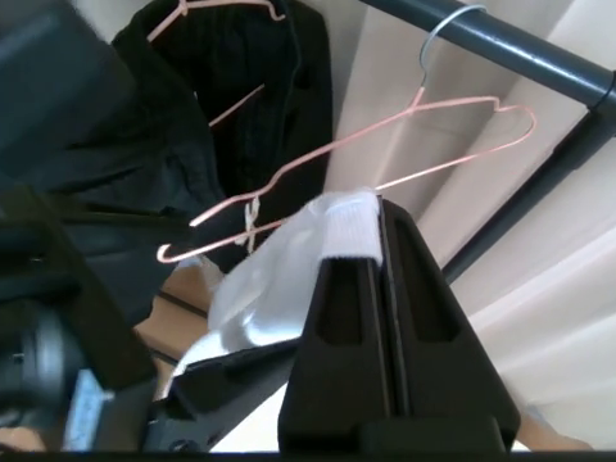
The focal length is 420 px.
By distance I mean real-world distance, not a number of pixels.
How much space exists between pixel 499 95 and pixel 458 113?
0.069 metres

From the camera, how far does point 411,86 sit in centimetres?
57.4

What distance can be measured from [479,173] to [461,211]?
9.6 cm

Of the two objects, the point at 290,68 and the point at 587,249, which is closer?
the point at 290,68

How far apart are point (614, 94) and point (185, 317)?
4.242 ft

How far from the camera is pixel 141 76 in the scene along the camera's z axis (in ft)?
1.104

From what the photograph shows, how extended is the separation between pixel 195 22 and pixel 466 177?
412 millimetres

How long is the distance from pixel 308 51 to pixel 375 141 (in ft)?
0.664

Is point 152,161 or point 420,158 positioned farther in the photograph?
point 420,158

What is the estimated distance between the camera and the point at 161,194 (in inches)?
16.23

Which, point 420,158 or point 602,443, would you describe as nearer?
point 420,158

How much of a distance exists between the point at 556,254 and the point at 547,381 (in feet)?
1.946

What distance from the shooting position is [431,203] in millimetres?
670

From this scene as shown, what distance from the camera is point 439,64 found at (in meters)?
0.528

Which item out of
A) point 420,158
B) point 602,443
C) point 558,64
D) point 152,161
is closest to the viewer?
point 558,64

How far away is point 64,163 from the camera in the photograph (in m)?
0.335

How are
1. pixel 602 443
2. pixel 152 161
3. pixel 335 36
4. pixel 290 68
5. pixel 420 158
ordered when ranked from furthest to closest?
1. pixel 602 443
2. pixel 420 158
3. pixel 335 36
4. pixel 290 68
5. pixel 152 161

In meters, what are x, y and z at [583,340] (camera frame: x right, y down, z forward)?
(0.556, 0.222, 0.796)

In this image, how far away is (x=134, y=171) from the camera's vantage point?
375mm

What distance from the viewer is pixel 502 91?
1.584 ft

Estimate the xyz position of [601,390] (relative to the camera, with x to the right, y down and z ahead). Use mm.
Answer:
(716, 391, 956)

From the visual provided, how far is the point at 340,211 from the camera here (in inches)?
4.81

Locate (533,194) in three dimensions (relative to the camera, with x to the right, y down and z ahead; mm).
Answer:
(183, -30, 325)
